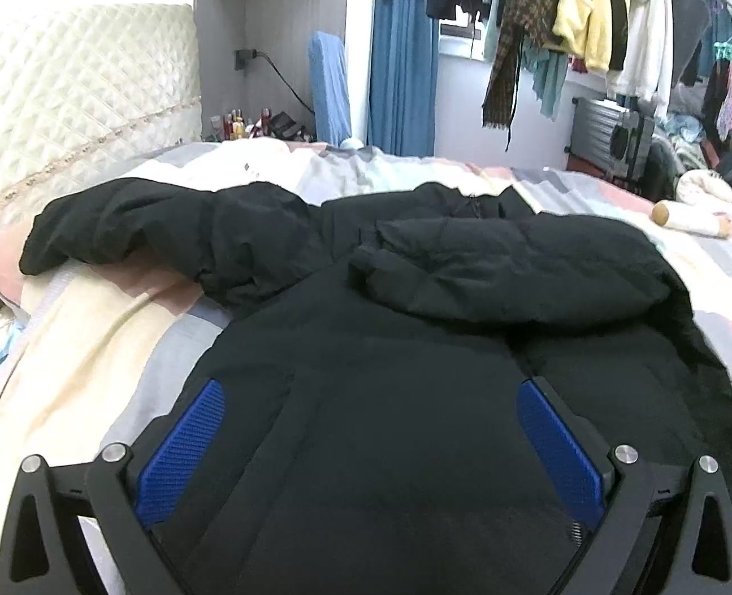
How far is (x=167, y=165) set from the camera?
547 mm

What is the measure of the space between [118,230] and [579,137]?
2.305 m

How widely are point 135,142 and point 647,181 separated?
2262 mm

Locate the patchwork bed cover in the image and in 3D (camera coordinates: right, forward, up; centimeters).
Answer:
(91,347), at (-28.3, 27.5, -5.6)

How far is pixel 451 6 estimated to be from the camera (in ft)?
3.914

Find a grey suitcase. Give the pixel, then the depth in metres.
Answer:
(611, 132), 1.374 metres

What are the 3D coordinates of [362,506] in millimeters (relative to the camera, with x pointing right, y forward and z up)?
(-3, 173, -119)

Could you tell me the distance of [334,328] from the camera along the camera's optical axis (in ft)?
1.010

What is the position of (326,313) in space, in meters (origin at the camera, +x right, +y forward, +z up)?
(-0.037, 0.325, -0.015)

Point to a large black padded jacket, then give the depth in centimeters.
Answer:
[402, 335], 30.0 centimeters

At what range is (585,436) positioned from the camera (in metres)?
0.072

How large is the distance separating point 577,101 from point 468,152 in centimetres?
83.4

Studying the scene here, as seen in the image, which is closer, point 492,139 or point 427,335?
point 427,335

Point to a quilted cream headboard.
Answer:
[34,121]

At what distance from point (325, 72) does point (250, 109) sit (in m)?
0.535

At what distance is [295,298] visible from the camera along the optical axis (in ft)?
1.131

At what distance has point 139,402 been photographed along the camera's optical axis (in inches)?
9.88

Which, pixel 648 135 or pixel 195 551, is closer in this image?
pixel 195 551

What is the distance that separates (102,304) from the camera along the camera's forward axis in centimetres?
31.2

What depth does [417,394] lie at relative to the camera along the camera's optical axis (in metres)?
0.247

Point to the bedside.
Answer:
(243, 124)

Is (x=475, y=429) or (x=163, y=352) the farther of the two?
(x=163, y=352)
